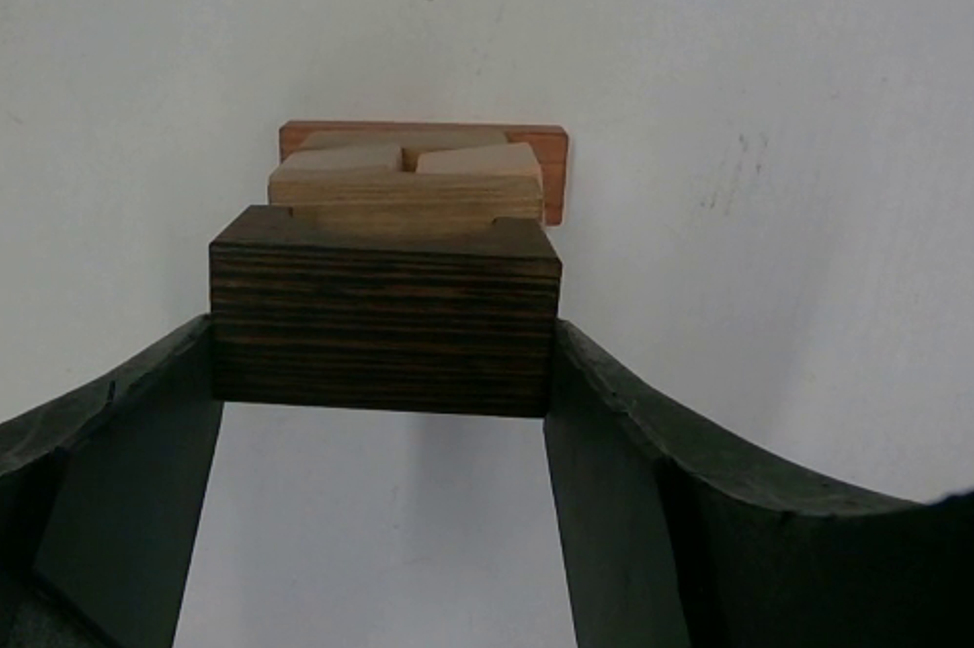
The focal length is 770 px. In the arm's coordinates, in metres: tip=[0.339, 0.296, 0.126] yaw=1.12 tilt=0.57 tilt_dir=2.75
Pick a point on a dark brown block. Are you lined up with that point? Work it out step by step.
Dark brown block: pixel (385, 321)
Spot straight below the gripper: (382, 332)
Error right in the picture ≈ 0.001 m
Error up in the picture ≈ 0.006 m
Picture right, in the arm's axes = (cos(yaw), sin(yaw)) = (cos(1.12), sin(1.12)) = (0.436, 0.900)
Picture up, in the arm's axes = (-sin(yaw), cos(yaw)) = (-0.900, 0.436)
Move = error right · picture right + error up · picture up = 0.001 · (0.436, 0.900) + 0.006 · (-0.900, 0.436) = (-0.005, 0.004) m
Target = tip + move = (0.339, 0.296) + (-0.005, 0.004) = (0.334, 0.300) m
Distance to move = √((-0.005)² + 0.004²) = 0.006 m
Lined up (within 0.02 m)? 0.006 < 0.02, so yes
